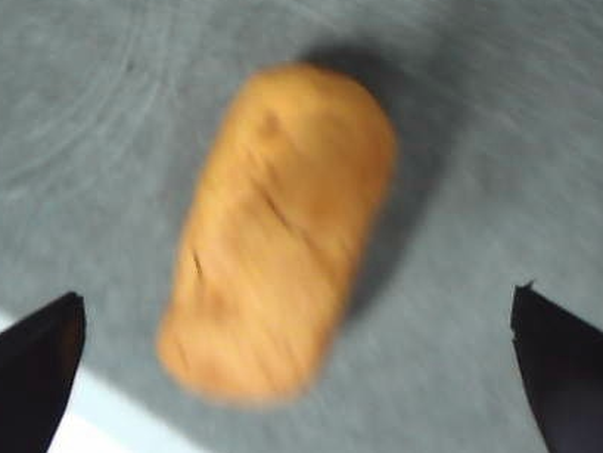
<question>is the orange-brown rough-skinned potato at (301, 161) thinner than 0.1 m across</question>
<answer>yes</answer>
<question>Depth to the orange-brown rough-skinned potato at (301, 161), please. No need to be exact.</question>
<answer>16 cm</answer>
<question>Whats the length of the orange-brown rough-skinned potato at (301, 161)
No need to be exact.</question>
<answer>9 cm</answer>
